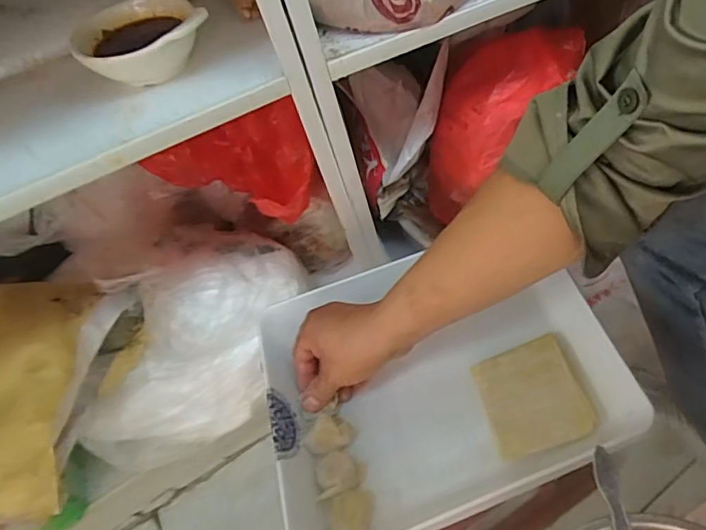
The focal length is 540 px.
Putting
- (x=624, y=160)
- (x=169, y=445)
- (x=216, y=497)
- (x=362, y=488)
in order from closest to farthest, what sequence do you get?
(x=624, y=160) → (x=362, y=488) → (x=169, y=445) → (x=216, y=497)

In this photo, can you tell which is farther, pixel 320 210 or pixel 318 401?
pixel 320 210

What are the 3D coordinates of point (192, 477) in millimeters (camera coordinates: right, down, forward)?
(-217, 293, 871)

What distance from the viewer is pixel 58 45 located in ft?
1.675

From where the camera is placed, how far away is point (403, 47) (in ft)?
1.562

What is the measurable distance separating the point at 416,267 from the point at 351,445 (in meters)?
0.191

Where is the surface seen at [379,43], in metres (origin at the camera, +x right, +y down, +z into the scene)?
(0.025, -0.200, 0.471)

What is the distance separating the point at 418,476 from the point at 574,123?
34.7 centimetres

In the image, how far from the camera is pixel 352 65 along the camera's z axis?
0.475 m

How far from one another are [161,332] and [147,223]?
189 millimetres

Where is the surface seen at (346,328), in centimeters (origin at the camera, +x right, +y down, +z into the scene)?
(-0.1, 5.1, 48.5)

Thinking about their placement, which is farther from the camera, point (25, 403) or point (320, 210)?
point (320, 210)

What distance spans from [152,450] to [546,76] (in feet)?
2.139

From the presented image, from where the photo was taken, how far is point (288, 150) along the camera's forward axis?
62.0cm

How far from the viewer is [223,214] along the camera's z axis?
852mm

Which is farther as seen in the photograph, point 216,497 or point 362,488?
point 216,497

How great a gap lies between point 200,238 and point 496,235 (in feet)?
1.798

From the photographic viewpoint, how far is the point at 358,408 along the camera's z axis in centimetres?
55.5

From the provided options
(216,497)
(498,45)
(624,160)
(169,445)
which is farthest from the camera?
(216,497)

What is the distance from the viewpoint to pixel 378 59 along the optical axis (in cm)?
47.8

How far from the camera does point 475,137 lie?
63.7cm

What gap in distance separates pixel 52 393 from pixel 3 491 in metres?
0.090

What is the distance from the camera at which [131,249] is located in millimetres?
800
